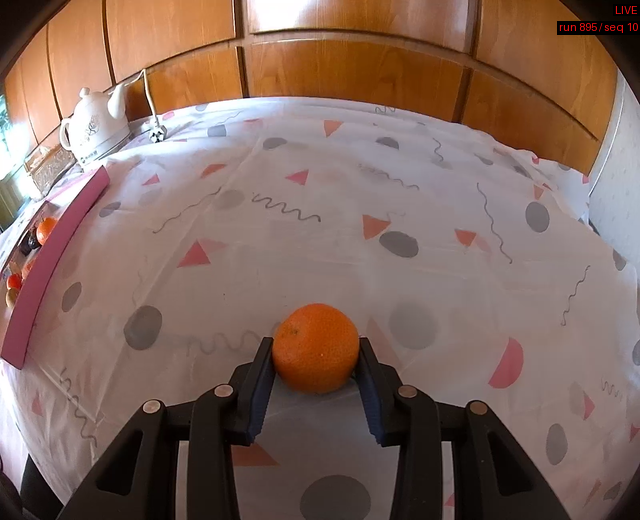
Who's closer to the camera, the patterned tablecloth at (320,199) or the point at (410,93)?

patterned tablecloth at (320,199)

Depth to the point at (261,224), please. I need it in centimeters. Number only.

18

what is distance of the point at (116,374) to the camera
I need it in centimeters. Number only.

11

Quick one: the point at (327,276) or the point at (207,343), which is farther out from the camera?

point at (327,276)

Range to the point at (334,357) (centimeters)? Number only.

10

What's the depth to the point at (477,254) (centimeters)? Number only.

17

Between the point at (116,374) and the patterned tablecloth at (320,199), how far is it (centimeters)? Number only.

20

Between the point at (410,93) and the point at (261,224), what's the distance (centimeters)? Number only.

36

